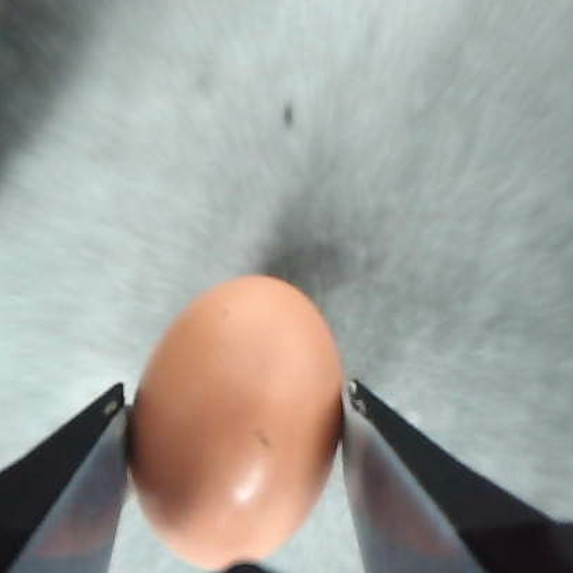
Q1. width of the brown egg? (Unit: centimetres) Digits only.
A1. 4

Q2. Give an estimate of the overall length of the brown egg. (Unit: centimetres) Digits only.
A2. 6

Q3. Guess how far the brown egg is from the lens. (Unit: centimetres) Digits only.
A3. 11

